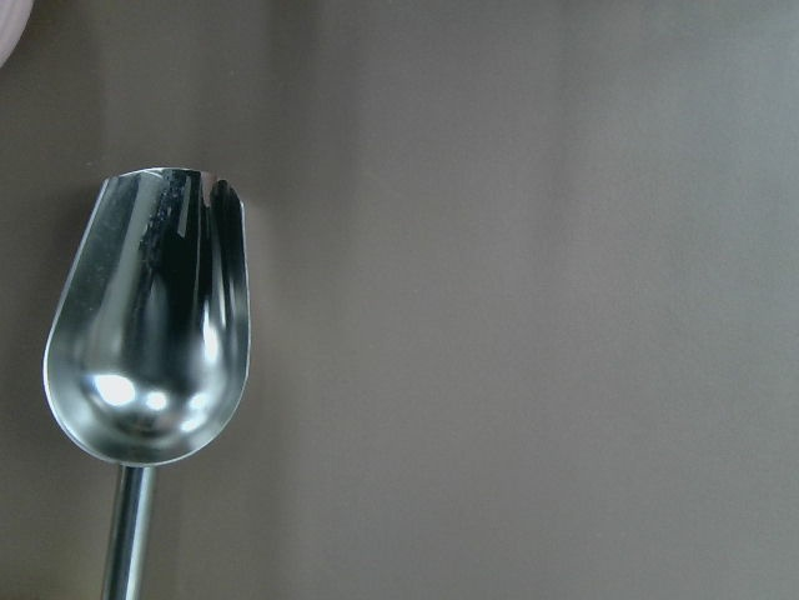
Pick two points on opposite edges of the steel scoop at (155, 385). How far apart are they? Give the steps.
Actual span ≈ 9.4 cm
Endpoints: (45, 352), (234, 409)
Apparent span = sqrt((234 - 45)^2 + (409 - 352)^2) = 197 px
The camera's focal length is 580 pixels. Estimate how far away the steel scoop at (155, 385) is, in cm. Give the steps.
Depth = focal length * actual span / apparent span = 580 * 9.4 / 197 = 27.7 cm
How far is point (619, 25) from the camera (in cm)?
30.7
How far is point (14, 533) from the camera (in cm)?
33.3
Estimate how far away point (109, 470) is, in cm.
33.0
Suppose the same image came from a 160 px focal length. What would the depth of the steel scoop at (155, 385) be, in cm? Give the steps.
Depth = focal length * actual span / apparent span = 160 * 9.4 / 197 = 7.6 cm
